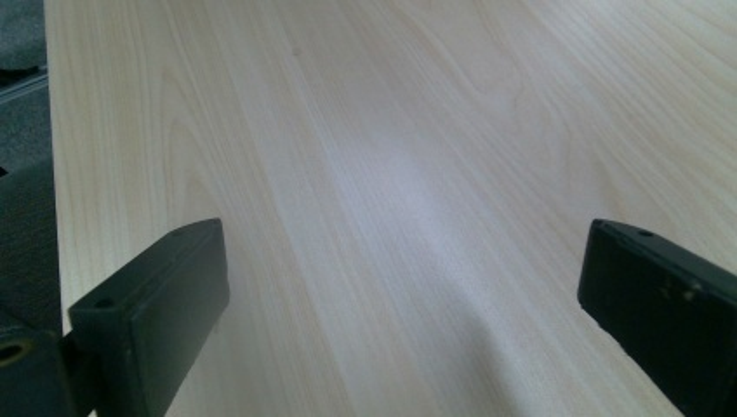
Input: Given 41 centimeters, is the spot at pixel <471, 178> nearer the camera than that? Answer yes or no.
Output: yes
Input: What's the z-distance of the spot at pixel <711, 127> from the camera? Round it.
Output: Approximately 18 centimeters.
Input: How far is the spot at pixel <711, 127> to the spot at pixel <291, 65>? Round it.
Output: Looks like 22 centimeters.
